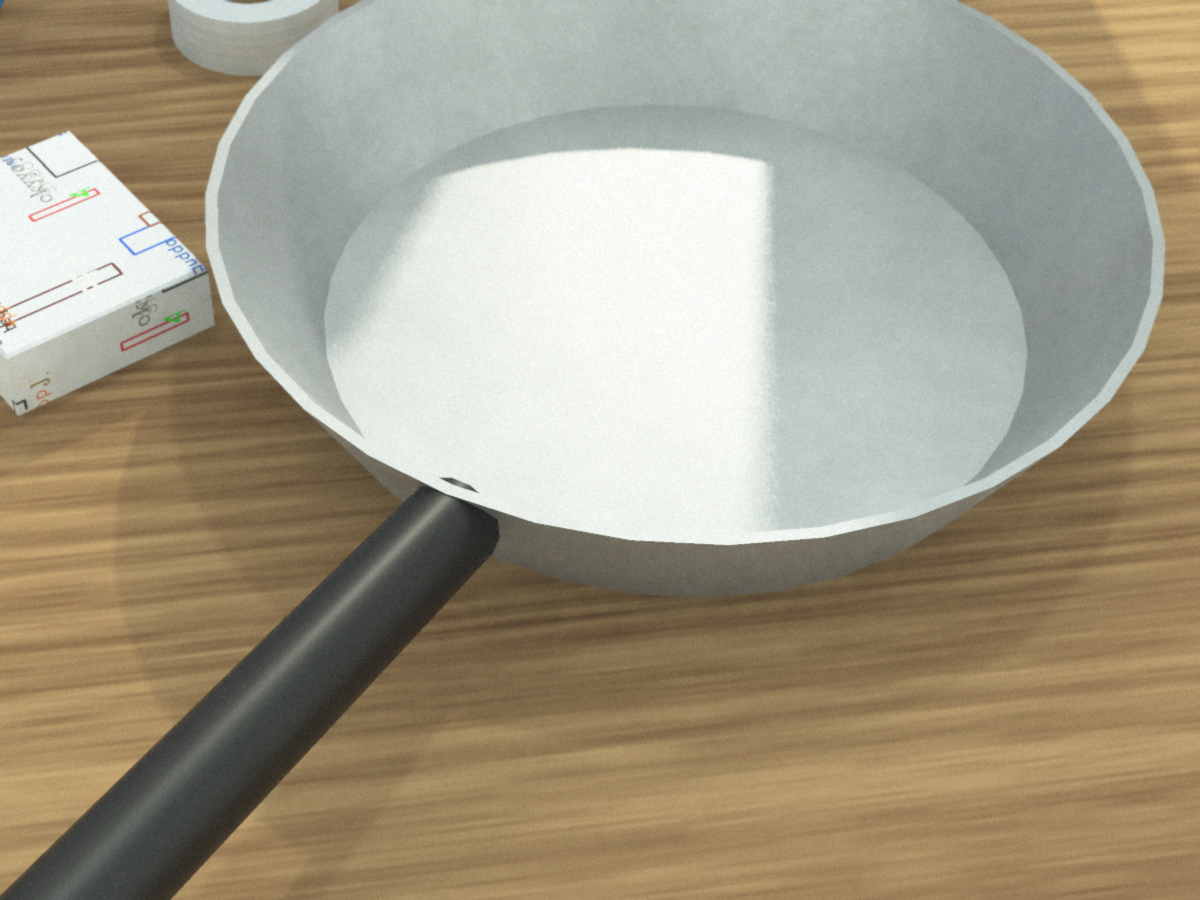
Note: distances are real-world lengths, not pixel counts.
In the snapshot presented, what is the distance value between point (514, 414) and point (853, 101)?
0.510 ft

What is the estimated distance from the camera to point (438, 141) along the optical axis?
2.019ft

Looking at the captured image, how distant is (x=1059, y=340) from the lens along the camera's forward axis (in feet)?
1.81

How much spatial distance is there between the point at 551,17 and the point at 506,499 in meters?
0.17

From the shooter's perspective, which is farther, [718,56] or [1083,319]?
[718,56]

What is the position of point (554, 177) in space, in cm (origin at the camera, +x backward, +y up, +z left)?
(-61.1, 7.7, 1.3)

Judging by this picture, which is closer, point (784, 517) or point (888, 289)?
point (784, 517)

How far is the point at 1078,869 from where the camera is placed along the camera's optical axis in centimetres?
45.7

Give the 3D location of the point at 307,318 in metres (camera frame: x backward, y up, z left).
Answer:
(-0.555, 0.034, 0.075)

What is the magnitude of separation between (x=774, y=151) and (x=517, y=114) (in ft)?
0.25

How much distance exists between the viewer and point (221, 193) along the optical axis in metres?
0.54

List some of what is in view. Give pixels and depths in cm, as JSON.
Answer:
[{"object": "pan", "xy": [636, 322], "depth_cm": 56.9}]

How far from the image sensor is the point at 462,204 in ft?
1.97

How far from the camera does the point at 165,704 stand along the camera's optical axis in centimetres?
48.0

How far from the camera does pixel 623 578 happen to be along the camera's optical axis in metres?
0.49

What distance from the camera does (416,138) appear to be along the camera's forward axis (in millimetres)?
610

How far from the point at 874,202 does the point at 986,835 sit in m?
0.21

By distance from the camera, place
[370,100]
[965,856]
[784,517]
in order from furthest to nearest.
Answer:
[370,100]
[784,517]
[965,856]
